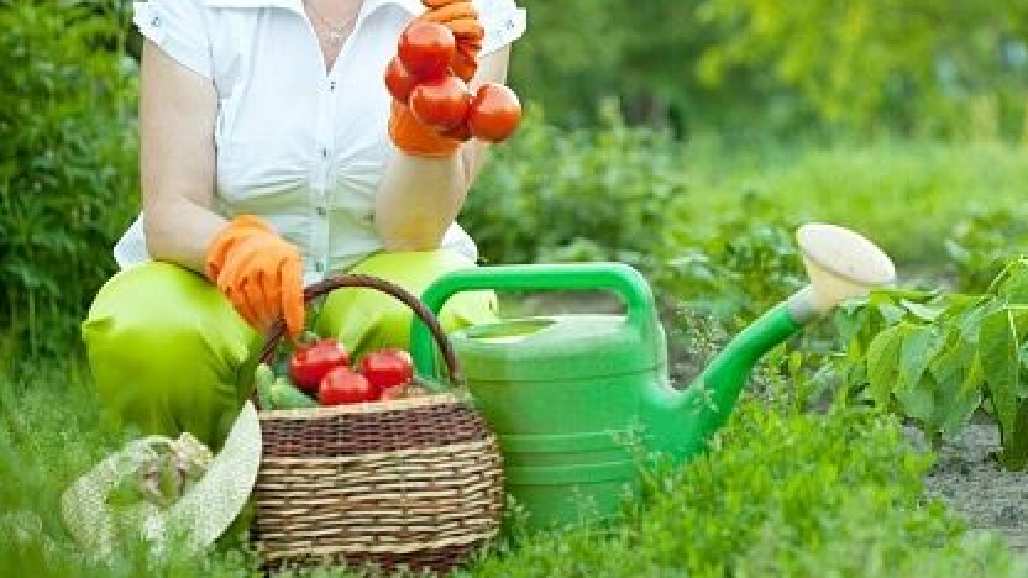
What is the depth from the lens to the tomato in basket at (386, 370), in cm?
314.5
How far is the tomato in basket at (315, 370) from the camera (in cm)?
318.8
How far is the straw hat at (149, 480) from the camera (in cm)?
299.0
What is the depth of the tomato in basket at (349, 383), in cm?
311.5
